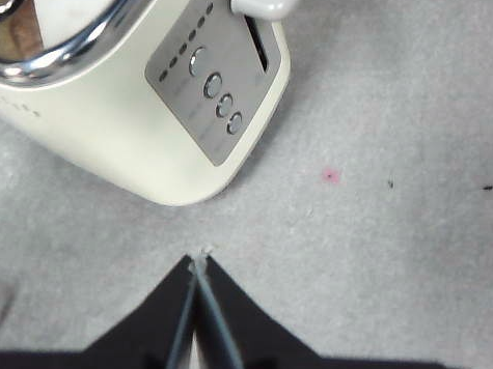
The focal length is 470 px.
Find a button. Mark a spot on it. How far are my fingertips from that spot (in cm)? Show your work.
Where the fingertips would meet: at (204, 263), depth ≈ 13.4 cm
Button: at (214, 82), depth ≈ 23.8 cm
Ahead = object depth − fingertip depth = 23.8 − 13.4 = 10.4 cm
Right of the fingertips ≈ 0.5 cm
Down from the fingertips ≈ -7.2 cm
Total distance = √(ahead² + right² + down²) = √(10.4² + 0.5² + (-7.2)²) = 12.7 cm
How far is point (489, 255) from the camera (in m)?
0.265
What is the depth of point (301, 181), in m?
0.316
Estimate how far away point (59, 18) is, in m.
0.180
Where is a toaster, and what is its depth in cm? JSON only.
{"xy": [129, 46], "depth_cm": 18.3}
